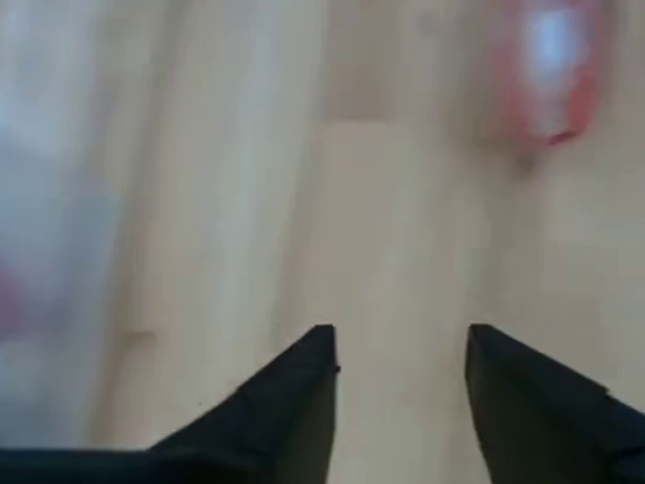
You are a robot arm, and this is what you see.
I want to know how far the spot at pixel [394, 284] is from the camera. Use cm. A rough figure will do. 31 centimetres
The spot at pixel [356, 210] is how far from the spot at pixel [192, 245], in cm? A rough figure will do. 11 centimetres
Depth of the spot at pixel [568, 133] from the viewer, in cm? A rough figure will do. 29 centimetres
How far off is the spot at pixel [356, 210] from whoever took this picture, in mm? 318 millimetres
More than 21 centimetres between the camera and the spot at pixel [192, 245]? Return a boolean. True
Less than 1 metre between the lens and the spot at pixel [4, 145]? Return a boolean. True
